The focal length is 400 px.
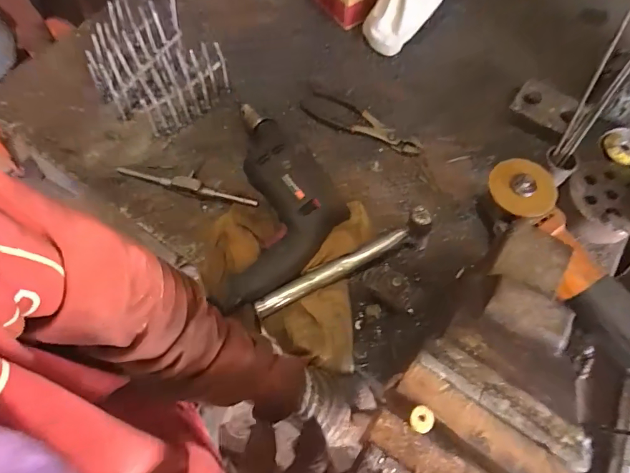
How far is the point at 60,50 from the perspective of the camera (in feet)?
2.026

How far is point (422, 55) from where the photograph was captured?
66.1 centimetres

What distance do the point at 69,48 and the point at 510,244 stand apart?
68.7 cm

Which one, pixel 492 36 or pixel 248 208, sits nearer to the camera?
pixel 248 208

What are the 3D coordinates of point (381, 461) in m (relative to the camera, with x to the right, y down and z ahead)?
(0.042, 0.143, 0.254)

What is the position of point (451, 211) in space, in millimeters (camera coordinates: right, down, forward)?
(194, -36, 568)

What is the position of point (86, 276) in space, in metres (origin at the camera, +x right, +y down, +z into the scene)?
(-0.180, 0.032, 0.315)

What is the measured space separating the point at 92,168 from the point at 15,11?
907 mm

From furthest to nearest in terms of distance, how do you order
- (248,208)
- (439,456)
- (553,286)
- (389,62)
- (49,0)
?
(49,0), (389,62), (248,208), (553,286), (439,456)

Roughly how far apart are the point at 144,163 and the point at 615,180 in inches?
25.28

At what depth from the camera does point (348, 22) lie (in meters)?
0.671

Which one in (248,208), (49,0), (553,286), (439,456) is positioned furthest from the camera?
(49,0)

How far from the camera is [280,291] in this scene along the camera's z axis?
48.5 centimetres

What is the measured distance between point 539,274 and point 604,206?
0.211 meters

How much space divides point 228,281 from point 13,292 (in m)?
0.252

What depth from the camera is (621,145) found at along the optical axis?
1.901ft

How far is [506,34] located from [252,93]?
467 mm

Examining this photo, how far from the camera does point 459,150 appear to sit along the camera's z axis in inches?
23.55

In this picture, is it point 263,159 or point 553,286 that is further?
point 263,159

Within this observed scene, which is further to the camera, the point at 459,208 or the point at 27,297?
the point at 459,208

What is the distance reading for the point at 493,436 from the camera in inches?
10.35

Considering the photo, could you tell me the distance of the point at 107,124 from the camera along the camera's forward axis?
595 millimetres

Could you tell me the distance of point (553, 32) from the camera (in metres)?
0.725
